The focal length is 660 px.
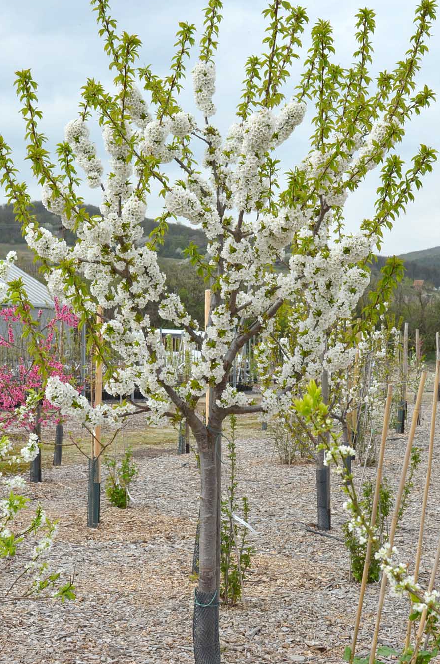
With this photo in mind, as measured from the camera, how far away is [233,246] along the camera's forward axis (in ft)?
10.9

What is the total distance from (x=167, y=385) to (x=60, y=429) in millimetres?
7465

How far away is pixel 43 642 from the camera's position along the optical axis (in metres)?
3.87

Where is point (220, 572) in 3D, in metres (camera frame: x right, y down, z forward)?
(0.00, 1.58, 4.38)

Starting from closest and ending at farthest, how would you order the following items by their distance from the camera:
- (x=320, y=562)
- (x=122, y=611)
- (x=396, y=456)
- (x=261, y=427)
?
(x=122, y=611) → (x=320, y=562) → (x=396, y=456) → (x=261, y=427)

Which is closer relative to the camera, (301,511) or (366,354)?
(301,511)

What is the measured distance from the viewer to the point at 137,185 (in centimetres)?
344

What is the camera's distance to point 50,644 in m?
3.84

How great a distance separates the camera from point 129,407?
3.49 meters

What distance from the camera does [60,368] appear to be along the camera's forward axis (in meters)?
8.33

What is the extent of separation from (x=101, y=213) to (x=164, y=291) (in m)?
0.86

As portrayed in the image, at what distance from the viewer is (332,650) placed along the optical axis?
12.6 ft

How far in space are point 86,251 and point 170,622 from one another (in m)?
2.49

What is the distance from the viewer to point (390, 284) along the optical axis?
11.0 feet

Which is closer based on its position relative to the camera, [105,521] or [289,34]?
[289,34]

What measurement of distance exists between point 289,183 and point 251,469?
7.35 m

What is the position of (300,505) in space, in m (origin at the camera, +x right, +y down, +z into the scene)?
(0.90, 1.95, 7.46)

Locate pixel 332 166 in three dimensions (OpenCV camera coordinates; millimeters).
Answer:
(525, -773, 3068)

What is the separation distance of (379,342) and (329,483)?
16.2 feet

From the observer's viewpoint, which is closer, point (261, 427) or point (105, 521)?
point (105, 521)

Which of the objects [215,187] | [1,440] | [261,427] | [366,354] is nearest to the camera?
[1,440]

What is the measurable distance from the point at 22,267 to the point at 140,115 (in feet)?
120

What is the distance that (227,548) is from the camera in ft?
15.1
